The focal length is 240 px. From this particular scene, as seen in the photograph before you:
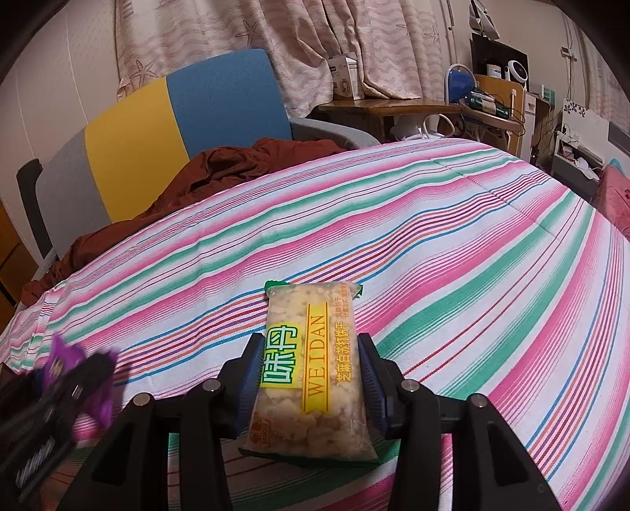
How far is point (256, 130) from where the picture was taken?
71.7 centimetres

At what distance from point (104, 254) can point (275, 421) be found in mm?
386

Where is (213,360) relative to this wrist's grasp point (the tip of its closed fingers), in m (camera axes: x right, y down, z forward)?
(-0.060, 0.016, 0.005)

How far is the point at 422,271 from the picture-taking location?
0.155 meters

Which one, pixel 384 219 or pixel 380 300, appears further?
pixel 384 219

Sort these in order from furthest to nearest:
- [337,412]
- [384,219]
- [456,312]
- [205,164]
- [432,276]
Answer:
[205,164], [384,219], [432,276], [456,312], [337,412]

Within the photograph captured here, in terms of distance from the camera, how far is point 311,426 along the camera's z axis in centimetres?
8.4

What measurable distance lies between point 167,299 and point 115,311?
0.245ft

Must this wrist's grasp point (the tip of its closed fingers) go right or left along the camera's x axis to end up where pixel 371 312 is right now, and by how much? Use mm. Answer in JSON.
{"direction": "right", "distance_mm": 36}

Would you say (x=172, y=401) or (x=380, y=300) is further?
(x=380, y=300)

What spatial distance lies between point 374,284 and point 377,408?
0.311 ft

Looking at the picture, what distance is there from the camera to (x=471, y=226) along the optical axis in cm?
18.0

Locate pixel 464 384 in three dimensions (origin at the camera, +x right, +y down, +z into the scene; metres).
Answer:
(0.079, 0.056, 0.095)

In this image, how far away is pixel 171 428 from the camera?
0.060 meters

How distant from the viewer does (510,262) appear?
0.142m

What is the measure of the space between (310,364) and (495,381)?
0.326 ft

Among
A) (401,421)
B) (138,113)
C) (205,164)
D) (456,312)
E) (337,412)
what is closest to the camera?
(401,421)

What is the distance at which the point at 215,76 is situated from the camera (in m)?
0.579

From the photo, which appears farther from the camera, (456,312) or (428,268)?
(428,268)

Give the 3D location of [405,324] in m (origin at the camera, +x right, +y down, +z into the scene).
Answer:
(0.055, 0.028, 0.129)

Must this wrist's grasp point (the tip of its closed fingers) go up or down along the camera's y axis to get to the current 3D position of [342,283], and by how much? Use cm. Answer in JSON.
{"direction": "up", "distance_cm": 3.2}

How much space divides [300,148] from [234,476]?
0.542 m

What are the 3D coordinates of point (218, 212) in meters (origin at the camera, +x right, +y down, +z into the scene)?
(-0.110, -0.076, 0.274)

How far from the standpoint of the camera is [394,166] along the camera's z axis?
290mm

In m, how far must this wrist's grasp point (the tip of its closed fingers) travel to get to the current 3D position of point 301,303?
0.022

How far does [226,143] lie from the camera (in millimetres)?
702

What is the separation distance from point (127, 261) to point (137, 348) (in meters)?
0.158
